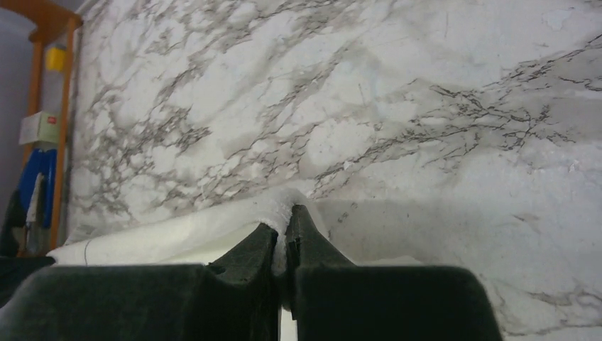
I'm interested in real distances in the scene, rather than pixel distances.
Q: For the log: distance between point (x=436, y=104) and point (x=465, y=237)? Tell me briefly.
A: About 103 millimeters.
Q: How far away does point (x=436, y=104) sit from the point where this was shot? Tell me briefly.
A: Roughly 240 millimeters from the viewpoint.
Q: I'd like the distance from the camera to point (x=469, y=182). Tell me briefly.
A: 223 millimeters or so.
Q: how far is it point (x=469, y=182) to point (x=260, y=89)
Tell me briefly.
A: Estimated: 229 millimeters.
